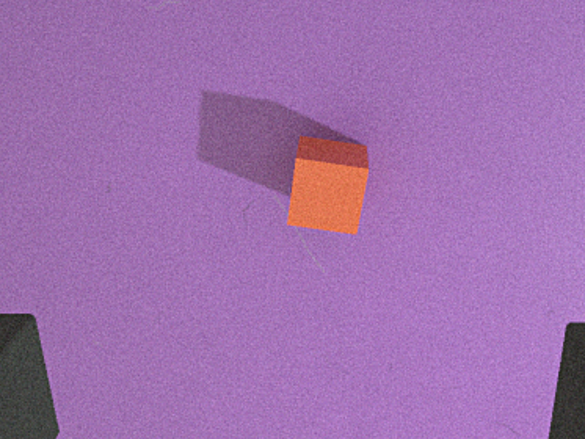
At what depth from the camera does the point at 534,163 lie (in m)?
0.251

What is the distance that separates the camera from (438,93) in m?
0.243

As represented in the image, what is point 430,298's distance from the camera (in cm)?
27.8

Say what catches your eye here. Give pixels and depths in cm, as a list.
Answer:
- cube (328, 185): 23.4 cm

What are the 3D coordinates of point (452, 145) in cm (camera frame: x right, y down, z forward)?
(5.8, -2.7, 25.1)

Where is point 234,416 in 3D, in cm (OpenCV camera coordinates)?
(-2.6, 8.9, 30.9)

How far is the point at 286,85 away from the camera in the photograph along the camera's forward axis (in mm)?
246

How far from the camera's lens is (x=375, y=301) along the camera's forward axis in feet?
0.918

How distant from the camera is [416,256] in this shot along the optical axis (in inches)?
10.63

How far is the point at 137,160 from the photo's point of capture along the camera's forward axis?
0.261 metres

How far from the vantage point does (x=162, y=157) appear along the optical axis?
26.0cm
